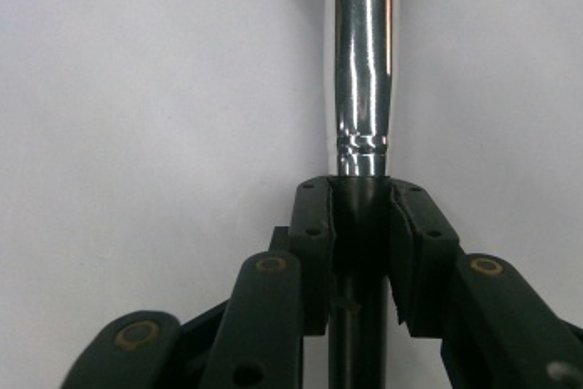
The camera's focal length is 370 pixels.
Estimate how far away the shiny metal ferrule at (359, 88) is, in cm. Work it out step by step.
Real size ≈ 1.5 cm
Opposite edges: (325, 88), (391, 88)
Size in pixels = 391 - 325 = 66 px
Distance from the camera = focal length · real size / size in pixels = 370 · 1.5 / 66 = 8.4 cm
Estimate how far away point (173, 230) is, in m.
0.108
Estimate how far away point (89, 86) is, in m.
0.104
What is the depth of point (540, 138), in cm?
11.2
